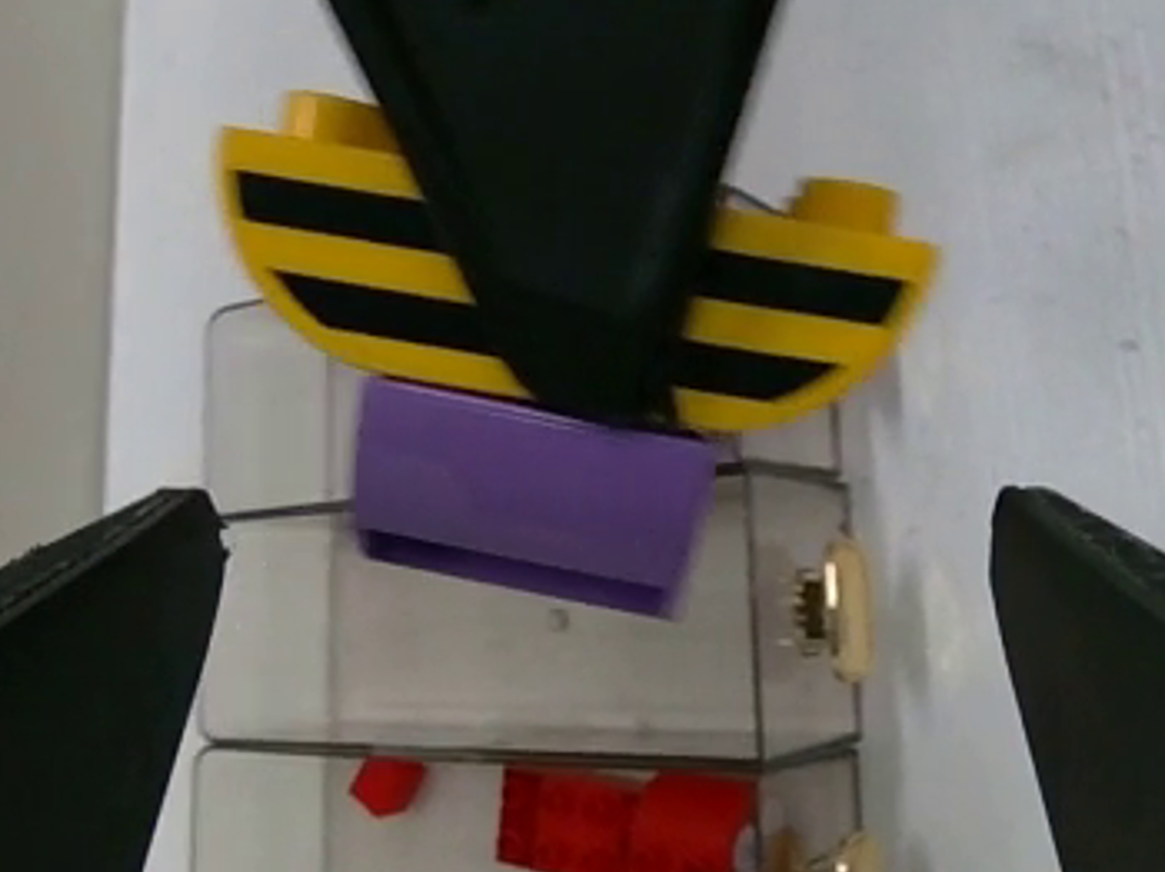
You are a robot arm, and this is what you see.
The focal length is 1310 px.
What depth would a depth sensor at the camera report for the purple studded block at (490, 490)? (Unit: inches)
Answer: 4.8 inches
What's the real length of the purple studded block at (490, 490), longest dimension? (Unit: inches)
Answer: 1.3 inches
